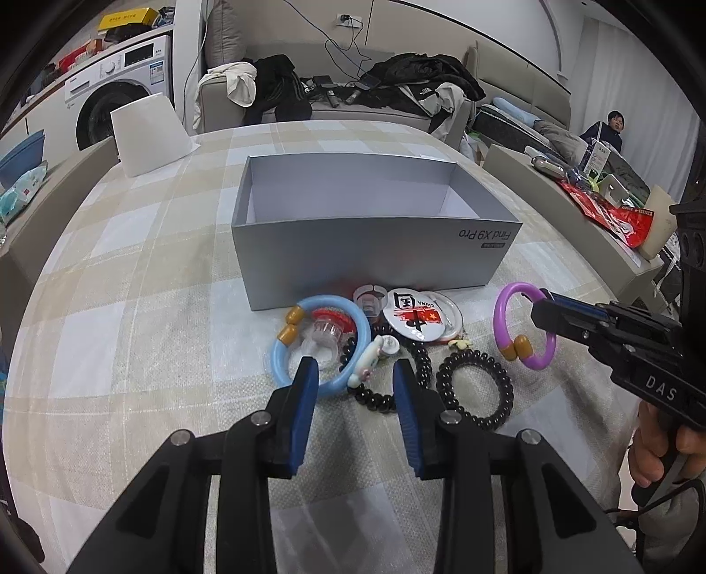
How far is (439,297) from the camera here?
7.23 inches

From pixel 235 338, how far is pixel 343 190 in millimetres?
143

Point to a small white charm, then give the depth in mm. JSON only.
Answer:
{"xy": [366, 366], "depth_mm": 123}

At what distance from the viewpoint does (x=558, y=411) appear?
5.36 inches

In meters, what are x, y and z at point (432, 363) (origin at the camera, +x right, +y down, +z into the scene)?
(0.047, 0.037, 0.154)

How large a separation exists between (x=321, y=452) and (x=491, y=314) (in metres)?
0.151

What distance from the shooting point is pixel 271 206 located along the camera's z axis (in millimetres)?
191

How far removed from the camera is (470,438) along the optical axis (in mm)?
61

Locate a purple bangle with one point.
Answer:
(521, 326)

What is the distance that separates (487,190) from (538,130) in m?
2.043

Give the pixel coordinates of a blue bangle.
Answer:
(318, 345)

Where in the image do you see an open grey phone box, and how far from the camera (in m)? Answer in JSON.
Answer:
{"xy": [370, 238], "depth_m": 0.139}

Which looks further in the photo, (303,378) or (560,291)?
(560,291)

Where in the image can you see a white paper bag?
[147, 132]

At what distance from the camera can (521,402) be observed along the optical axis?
0.140 meters

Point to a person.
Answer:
(610, 128)

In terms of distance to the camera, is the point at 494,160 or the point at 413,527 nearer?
the point at 413,527

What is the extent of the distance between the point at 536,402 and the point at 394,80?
152.7cm

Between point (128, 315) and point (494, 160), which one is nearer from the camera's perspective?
point (128, 315)

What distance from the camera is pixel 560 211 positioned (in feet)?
1.004

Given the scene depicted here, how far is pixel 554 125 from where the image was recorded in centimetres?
123.1

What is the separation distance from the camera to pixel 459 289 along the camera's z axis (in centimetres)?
19.7

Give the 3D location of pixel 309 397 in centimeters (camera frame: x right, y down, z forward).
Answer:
(-1.6, 3.5, 9.4)
